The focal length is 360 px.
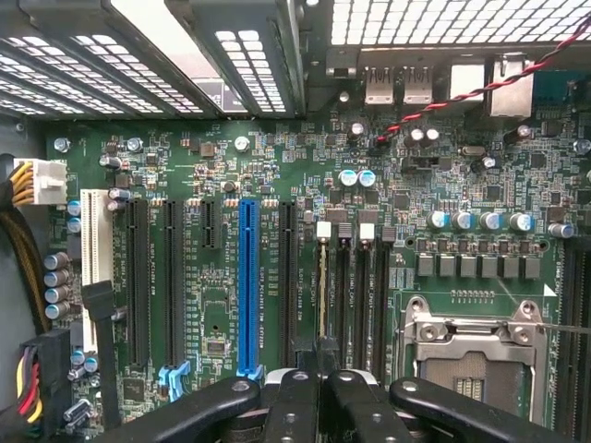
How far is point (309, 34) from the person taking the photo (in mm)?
135

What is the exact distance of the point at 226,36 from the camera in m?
0.10

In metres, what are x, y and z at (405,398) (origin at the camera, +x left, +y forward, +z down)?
(-0.028, 0.090, 0.043)

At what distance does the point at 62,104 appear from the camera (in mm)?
168

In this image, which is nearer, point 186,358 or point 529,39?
point 529,39

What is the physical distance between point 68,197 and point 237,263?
10.2 cm

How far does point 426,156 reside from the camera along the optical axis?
17.3 centimetres

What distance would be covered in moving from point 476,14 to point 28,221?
0.735 feet

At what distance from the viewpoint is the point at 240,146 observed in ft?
0.62

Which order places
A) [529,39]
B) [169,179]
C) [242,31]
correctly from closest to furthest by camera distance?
[242,31] → [529,39] → [169,179]

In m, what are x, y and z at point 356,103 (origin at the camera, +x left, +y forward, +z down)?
(-0.032, 0.185, -0.062)

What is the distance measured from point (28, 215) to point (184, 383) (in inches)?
4.82

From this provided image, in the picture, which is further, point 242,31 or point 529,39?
point 529,39

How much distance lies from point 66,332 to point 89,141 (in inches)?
4.24

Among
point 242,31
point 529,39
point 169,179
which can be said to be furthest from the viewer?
point 169,179

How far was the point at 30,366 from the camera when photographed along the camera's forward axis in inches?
6.92

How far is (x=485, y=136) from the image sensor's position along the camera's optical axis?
0.18 metres

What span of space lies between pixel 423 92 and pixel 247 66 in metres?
0.09

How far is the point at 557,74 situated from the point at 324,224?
0.421 ft

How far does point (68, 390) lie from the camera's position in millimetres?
204

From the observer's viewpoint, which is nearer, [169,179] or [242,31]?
[242,31]

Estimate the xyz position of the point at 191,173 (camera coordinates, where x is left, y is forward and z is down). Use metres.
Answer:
(0.055, 0.195, -0.028)

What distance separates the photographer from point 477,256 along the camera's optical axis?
185mm
